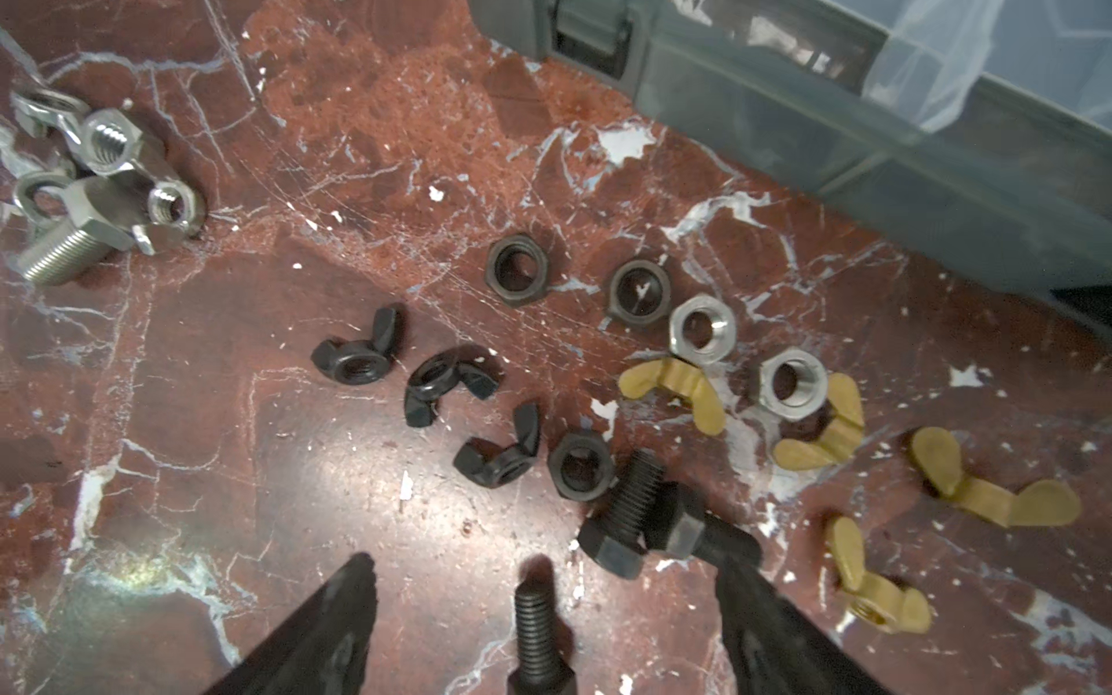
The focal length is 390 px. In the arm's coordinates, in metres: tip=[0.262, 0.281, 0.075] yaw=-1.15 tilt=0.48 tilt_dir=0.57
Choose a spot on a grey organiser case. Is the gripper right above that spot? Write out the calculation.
Grey organiser case: pixel (782, 120)
Where the gripper would land: (549, 483)
Error right in the picture ≈ 0.072 m
Error up in the picture ≈ 0.115 m
Picture right, in the arm's axes = (cos(yaw), sin(yaw)) = (cos(-1.15), sin(-1.15)) = (0.408, -0.913)
Picture up, in the arm's axes = (-sin(yaw), cos(yaw)) = (0.913, 0.408)
Move = error right × picture right + error up × picture up = 0.072 × (0.408, -0.913) + 0.115 × (0.913, 0.408) = (0.134, -0.019) m
Target = tip + move = (0.262, 0.281) + (0.134, -0.019) = (0.396, 0.262) m
Length of the move = √(0.134² + (-0.019)²) = 0.135 m
Lined up (within 0.02 m)? 0.135 ≥ 0.02, so no
